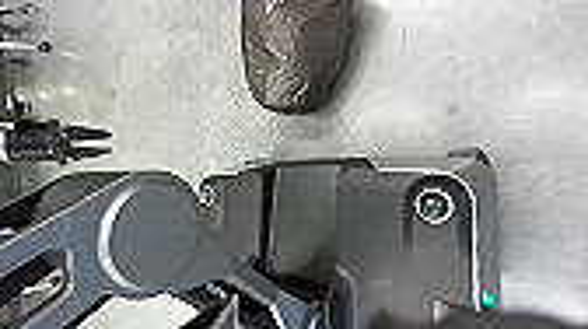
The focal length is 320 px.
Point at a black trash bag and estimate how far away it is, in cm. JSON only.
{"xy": [295, 29], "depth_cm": 70.3}
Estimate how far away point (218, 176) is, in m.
0.797
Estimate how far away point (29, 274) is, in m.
0.269
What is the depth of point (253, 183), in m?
0.728
